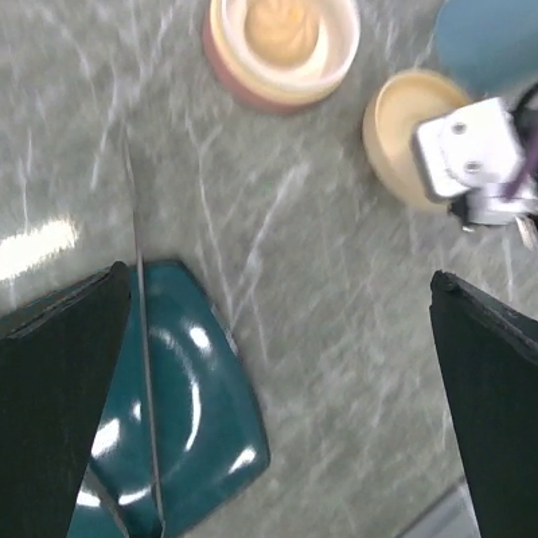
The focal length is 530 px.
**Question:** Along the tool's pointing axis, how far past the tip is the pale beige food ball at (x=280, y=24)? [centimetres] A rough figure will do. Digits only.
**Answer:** 28

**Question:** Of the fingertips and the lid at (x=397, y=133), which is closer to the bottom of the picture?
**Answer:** The fingertips

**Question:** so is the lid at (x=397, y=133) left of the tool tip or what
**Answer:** No

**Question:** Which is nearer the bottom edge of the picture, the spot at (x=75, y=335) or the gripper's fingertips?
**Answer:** The spot at (x=75, y=335)

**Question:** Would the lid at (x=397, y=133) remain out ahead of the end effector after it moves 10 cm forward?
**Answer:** Yes

